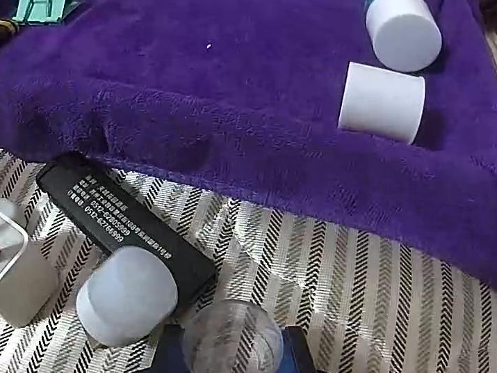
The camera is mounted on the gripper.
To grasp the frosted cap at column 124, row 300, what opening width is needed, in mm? 29 mm
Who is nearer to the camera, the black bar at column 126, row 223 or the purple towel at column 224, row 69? The black bar
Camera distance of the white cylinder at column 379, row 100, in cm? 14.5 cm
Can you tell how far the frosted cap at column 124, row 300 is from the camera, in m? 0.110 m
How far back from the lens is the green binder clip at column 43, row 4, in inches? 9.0 in
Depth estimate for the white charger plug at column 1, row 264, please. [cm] 11.3 cm
